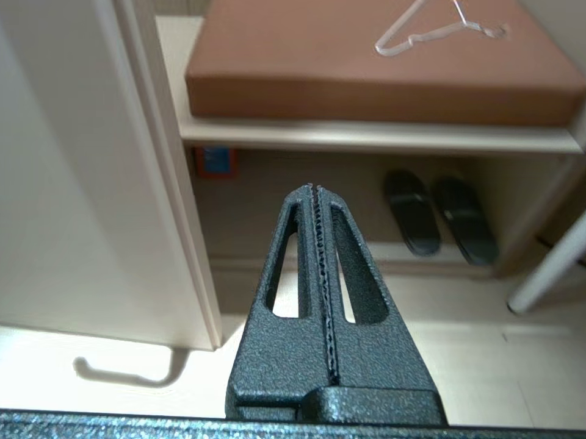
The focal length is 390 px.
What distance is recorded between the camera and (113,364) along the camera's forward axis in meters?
0.836

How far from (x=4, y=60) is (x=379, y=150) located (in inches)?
21.89

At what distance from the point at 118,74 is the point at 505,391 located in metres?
0.925

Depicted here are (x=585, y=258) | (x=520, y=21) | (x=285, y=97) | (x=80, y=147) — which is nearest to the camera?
(x=80, y=147)

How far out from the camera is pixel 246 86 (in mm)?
671

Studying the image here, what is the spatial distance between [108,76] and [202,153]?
0.685m

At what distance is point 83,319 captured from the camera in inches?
31.65

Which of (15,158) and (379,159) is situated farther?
(379,159)

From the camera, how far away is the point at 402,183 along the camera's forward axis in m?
1.092

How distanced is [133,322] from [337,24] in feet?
2.363

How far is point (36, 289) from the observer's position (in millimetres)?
722

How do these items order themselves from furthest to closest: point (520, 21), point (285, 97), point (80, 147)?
point (520, 21), point (285, 97), point (80, 147)

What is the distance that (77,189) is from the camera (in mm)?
496

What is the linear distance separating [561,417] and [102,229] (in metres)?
0.941

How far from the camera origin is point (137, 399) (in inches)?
31.35

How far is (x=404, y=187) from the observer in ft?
3.548

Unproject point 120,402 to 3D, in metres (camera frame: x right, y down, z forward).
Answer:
(-0.356, 0.378, 0.789)

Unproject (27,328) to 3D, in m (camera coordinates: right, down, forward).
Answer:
(-0.615, 0.253, 0.874)

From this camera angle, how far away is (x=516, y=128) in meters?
0.728

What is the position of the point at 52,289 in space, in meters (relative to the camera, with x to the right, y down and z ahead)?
(-0.453, 0.132, 0.715)

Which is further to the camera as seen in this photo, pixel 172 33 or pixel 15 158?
pixel 172 33

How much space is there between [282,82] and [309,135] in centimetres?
10.2
